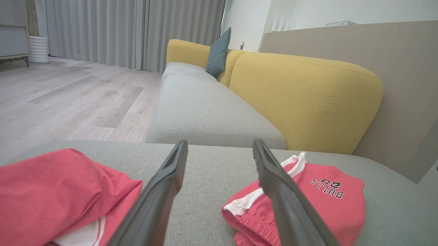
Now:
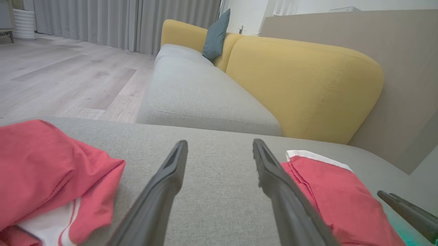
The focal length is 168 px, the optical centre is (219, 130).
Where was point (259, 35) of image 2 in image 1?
[259, 50]
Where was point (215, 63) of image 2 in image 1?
[219, 78]
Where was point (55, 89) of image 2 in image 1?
[68, 110]
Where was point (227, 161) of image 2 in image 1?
[232, 177]
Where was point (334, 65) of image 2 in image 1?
[332, 79]
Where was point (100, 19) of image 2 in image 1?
[109, 42]
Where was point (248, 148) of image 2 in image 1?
[251, 162]
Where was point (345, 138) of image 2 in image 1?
[349, 149]
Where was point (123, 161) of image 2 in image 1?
[141, 181]
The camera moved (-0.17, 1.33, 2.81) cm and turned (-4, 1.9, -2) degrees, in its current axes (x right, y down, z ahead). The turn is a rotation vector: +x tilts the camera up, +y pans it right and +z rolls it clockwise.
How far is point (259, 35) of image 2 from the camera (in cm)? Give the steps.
Same point in image 1: (259, 50)
Lens distortion: small
With the camera's turn undone = (259, 50) rotated by (4, -1.9, 2) degrees = (258, 37)
Shift in y = 37 − 35 = 2 px, too small to triangulate
Depth by eye ≈ 168.6 cm
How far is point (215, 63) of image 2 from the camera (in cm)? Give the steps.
Same point in image 1: (219, 78)
Lens distortion: small
With the camera's turn undone = (219, 78) rotated by (4, -1.9, 2) degrees = (215, 65)
Shift in y = 65 − 63 = 2 px, too small to triangulate
Depth by eye ≈ 178.1 cm
